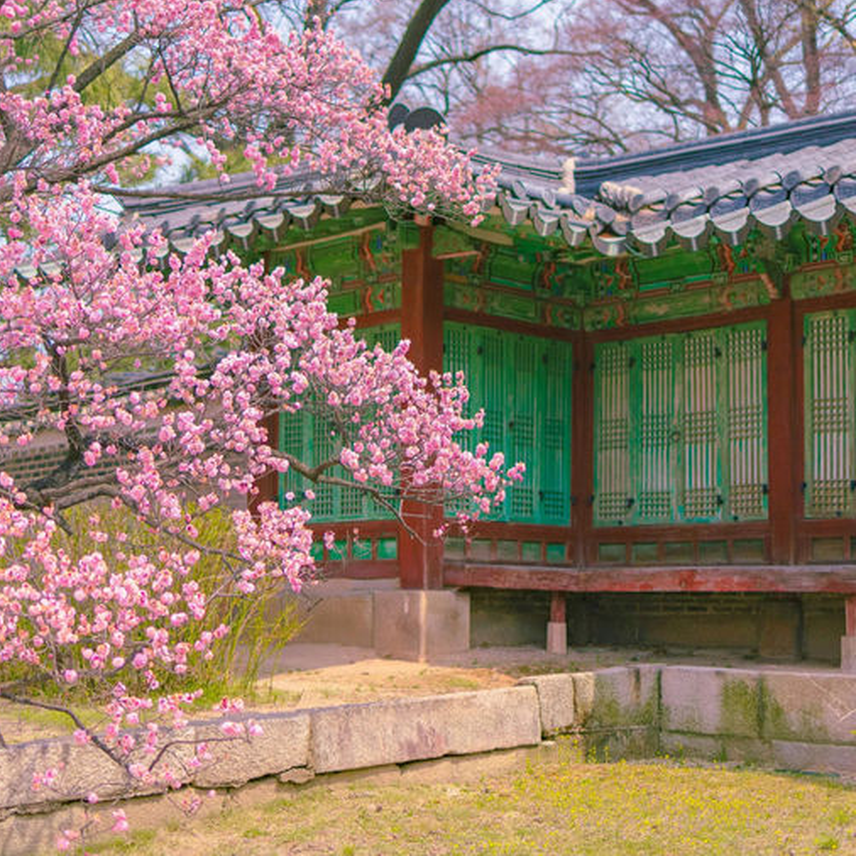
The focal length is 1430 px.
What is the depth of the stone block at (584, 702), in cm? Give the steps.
Edges: (581, 672), (585, 724)
True span ≈ 31.3 cm
Span in pixels = √((585 − 581)² + (724 − 672)²) = 52 px
Depth = focal length × true span / span in pixels = 1430 × 31.3 / 52 = 860.8 cm
